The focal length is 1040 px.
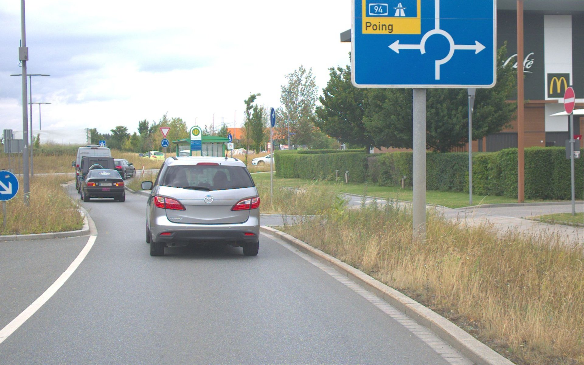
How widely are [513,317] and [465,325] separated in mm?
524

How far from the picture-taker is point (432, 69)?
17647mm

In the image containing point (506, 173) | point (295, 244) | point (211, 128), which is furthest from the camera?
point (211, 128)

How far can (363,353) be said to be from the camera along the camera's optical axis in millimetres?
8553

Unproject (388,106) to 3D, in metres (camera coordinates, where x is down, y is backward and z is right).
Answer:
(-2.74, -39.39, 3.73)

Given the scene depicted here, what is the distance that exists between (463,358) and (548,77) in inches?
1967

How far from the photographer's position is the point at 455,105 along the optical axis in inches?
1465

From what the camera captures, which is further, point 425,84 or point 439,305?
point 425,84

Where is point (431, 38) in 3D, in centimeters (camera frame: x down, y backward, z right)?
(-236, -1764, 240)

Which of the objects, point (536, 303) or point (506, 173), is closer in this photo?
point (536, 303)

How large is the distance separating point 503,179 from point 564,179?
348 cm

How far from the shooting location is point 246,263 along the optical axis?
16202mm

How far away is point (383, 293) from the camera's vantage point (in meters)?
11.9

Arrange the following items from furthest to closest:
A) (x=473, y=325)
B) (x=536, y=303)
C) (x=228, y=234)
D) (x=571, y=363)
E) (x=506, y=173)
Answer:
(x=506, y=173), (x=228, y=234), (x=536, y=303), (x=473, y=325), (x=571, y=363)

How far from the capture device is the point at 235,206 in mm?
15727

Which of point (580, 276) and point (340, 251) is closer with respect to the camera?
point (580, 276)

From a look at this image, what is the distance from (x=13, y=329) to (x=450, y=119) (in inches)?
1145

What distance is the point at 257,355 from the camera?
8347mm

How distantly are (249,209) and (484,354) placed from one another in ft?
26.9

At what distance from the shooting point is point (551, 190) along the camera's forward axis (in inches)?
1197

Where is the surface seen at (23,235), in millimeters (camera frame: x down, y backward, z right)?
(1085, -20080, -5129)

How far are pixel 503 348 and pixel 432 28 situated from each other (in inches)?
410

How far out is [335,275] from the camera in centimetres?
1428
